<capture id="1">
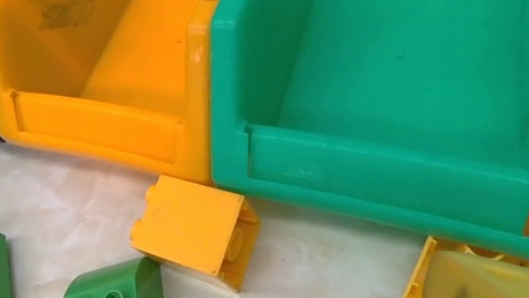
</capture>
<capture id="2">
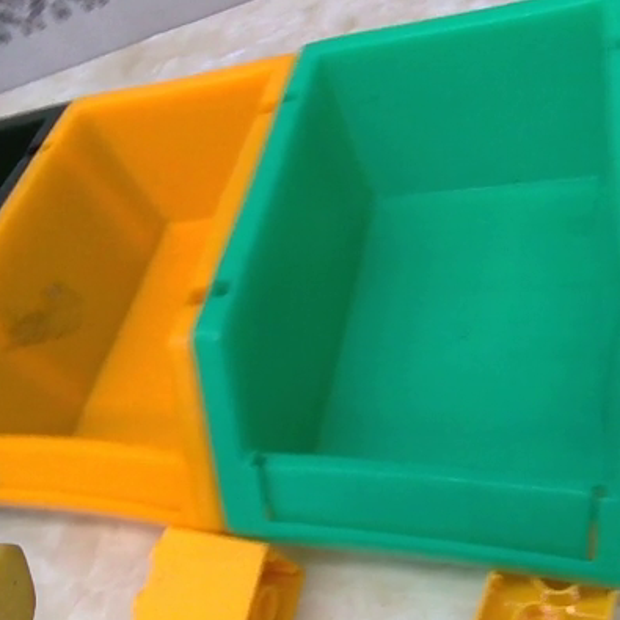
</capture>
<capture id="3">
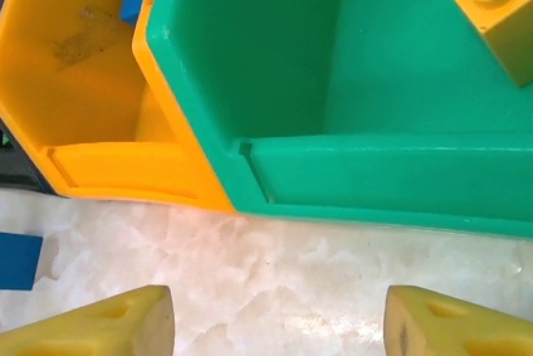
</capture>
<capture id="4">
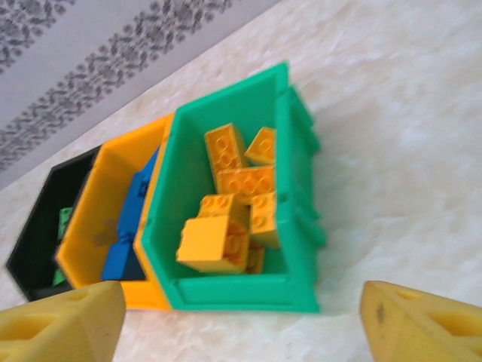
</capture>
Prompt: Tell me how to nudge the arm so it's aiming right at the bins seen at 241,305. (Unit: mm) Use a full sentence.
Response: Getting the TCP in line with the bins seen at 241,305 takes 0 millimetres to the left and 93 millimetres down.

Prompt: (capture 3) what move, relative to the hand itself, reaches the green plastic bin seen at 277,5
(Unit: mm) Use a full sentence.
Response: In the end effector's own frame, reaching the green plastic bin seen at 277,5 takes a move of 0 millimetres to the left, 36 millimetres up and 95 millimetres forward.

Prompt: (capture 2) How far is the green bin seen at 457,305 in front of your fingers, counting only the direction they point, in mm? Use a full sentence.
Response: The fingertips would come level with the green bin seen at 457,305 after a forward move of 157 millimetres.

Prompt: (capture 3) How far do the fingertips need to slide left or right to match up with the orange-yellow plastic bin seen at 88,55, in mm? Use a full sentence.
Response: Centering the tool tip on the orange-yellow plastic bin seen at 88,55 calls for a sideways translation of 92 millimetres to the left.

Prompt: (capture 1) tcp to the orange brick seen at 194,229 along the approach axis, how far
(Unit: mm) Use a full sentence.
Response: Only counting the approach direction, the orange brick seen at 194,229 is forward of the fingertip plane by 66 millimetres.

